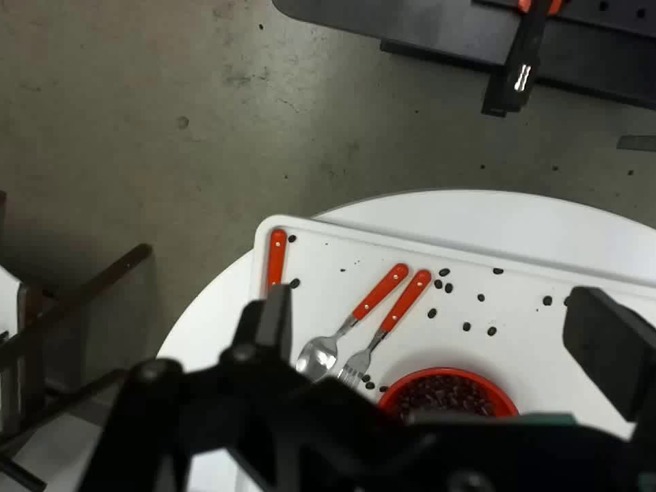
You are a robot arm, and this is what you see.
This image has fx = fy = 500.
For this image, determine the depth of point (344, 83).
1359 mm.
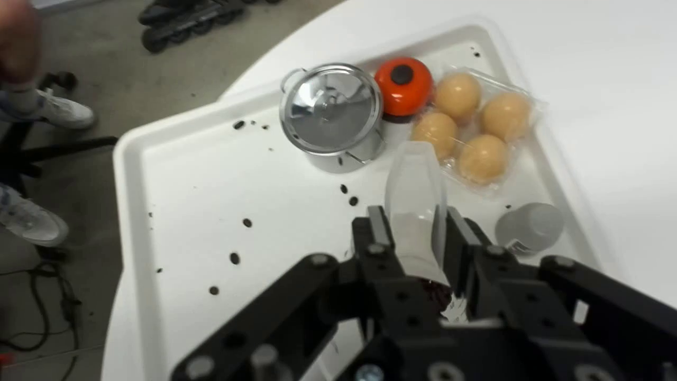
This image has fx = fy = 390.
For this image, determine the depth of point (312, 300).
107 mm.
